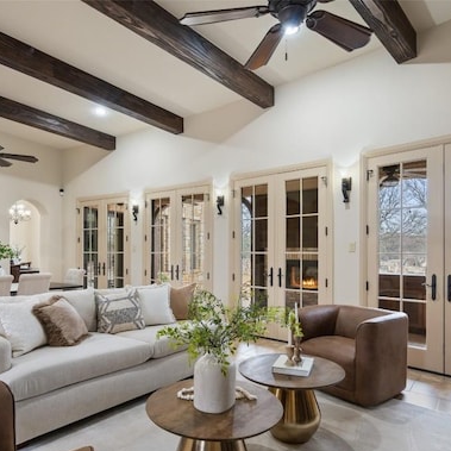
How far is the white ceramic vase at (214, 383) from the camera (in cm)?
190.4
